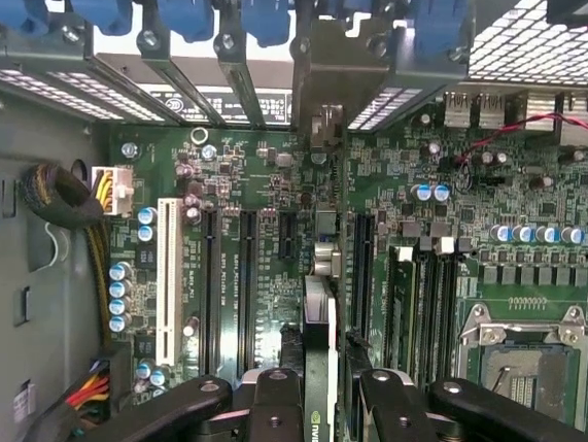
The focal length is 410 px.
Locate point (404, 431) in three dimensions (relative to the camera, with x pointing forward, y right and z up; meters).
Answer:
(0.079, 0.022, -0.041)

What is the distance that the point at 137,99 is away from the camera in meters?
0.155

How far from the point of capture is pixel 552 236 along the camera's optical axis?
21.4 centimetres

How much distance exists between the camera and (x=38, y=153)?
16.7 centimetres

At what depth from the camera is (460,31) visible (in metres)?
0.106

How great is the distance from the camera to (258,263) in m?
0.220

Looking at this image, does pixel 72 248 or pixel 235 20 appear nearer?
pixel 235 20

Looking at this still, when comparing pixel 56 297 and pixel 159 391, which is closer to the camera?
pixel 56 297

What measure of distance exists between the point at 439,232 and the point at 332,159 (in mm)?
71

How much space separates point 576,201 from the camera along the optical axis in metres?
0.221

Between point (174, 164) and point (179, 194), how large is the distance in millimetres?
16

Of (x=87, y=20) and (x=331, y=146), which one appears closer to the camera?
(x=87, y=20)

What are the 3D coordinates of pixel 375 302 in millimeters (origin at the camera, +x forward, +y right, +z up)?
(223, 45, -45)

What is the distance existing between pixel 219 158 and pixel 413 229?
0.111 m

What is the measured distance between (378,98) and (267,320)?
13.6cm

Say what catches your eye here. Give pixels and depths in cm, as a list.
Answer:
- motherboard [241,182]: 21.8 cm
- gpu [318,377]: 13.5 cm

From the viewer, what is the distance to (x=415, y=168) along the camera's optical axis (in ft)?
0.718

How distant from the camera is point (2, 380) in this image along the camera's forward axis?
0.499ft
